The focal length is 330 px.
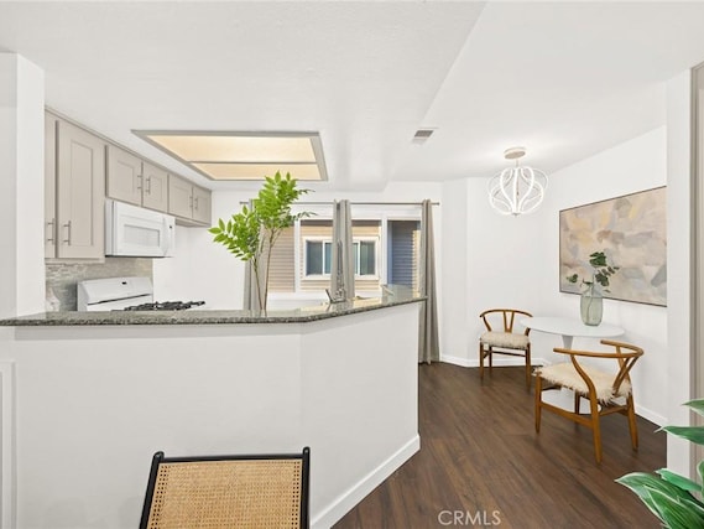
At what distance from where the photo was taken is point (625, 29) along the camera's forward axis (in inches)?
60.6

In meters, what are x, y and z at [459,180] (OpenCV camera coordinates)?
(1.41, -1.10, 4.35)

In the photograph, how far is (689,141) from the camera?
1.86m

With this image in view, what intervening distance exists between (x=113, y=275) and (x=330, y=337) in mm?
2487

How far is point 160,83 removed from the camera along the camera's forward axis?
1735 millimetres

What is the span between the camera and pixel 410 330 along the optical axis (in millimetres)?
2350

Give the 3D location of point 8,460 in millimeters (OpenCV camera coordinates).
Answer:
(-1459, 830, 1430)

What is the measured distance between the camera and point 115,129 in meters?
2.31

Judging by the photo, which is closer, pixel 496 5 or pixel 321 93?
pixel 496 5

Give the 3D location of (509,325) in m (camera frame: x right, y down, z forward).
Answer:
(2.01, 0.77, 4.23)

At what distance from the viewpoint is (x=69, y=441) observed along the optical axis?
144 cm

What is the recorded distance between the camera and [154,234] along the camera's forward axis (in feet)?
9.78

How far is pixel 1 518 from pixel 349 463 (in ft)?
5.00

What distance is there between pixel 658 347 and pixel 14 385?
13.6 ft

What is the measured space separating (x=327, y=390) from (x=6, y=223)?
1.62m

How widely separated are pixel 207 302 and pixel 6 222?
3.05 m

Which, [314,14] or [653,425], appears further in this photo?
[653,425]

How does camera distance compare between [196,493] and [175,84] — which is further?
[175,84]

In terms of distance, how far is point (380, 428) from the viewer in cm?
204

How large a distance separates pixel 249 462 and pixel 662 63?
9.15ft

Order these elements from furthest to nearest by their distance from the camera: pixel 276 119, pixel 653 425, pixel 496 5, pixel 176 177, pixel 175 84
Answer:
pixel 176 177, pixel 653 425, pixel 276 119, pixel 175 84, pixel 496 5

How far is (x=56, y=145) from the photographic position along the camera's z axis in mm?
2080

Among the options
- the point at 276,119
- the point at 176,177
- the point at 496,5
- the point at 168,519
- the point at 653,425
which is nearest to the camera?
the point at 168,519
